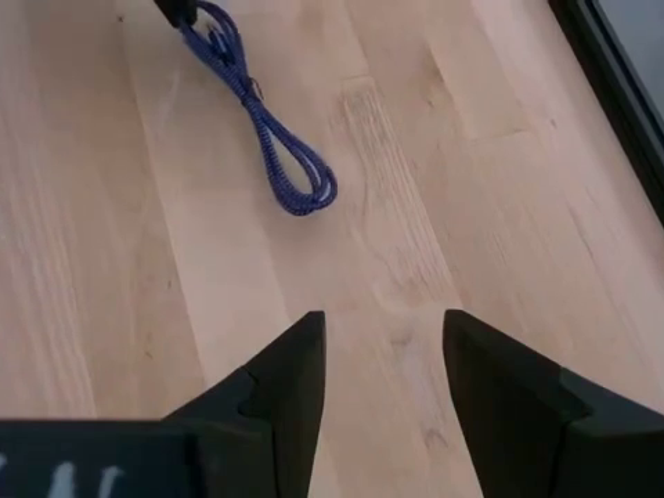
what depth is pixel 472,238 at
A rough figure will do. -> ~26 centimeters
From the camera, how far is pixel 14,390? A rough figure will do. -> ~20 centimeters
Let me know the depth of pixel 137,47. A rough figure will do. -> ~26 centimeters
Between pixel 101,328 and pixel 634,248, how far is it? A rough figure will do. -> ~31 centimeters
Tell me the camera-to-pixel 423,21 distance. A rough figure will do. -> ~30 centimeters
